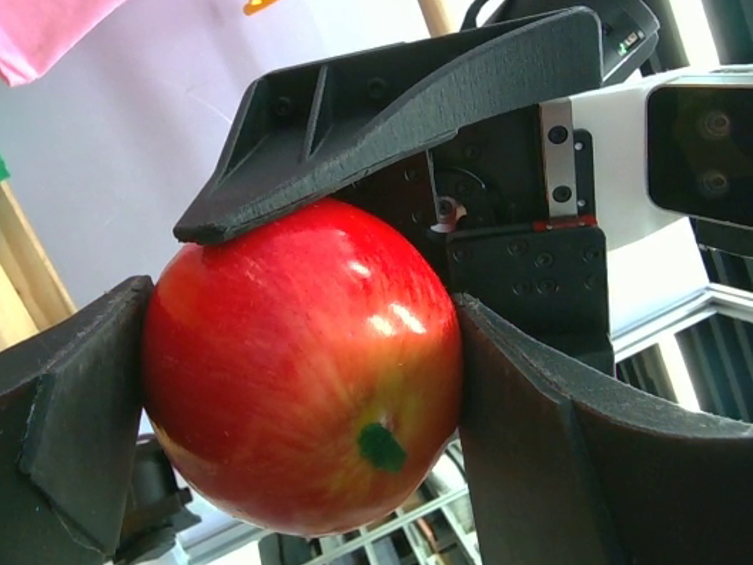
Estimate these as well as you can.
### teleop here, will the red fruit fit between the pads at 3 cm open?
no

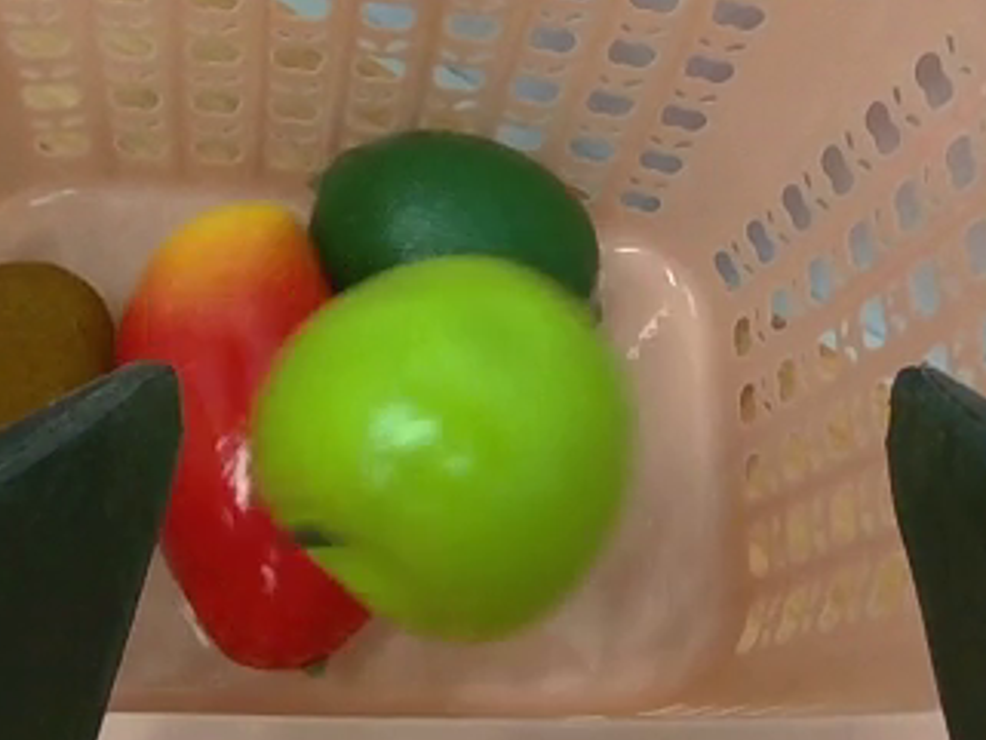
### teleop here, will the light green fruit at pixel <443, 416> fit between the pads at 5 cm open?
no

